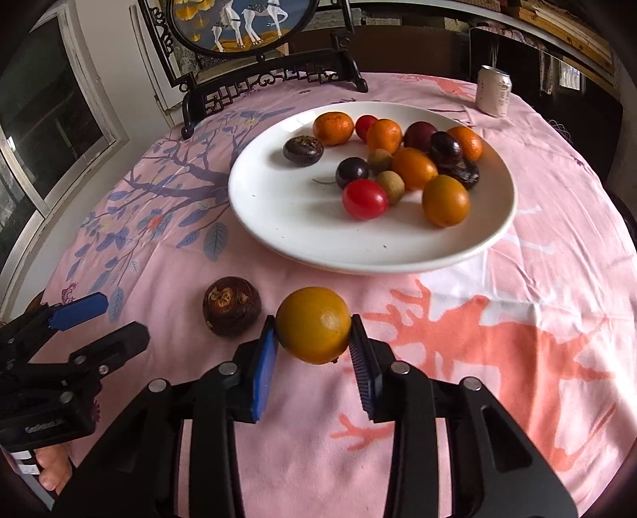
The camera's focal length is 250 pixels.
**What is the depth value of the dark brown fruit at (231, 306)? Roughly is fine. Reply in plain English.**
I'd say 14 centimeters.

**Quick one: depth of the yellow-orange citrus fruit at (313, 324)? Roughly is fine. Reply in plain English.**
I'd say 10 centimeters.

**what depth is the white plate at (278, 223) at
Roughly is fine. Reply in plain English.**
19 centimeters, roughly.

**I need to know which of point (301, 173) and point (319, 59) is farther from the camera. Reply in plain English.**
Point (319, 59) is the farther one.

